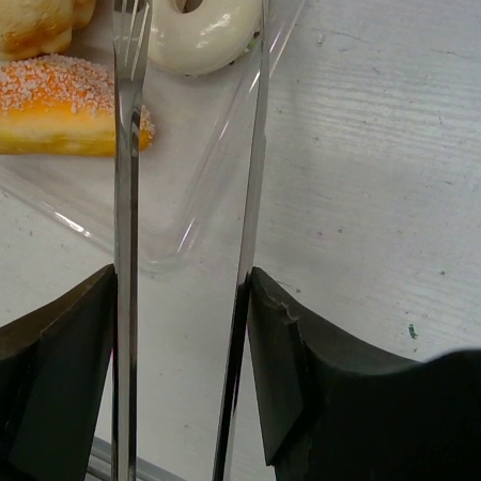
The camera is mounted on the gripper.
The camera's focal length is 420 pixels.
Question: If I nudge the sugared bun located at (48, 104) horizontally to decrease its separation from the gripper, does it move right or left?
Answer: Right

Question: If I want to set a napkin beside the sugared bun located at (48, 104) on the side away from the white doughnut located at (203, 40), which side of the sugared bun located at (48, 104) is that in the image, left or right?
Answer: Left

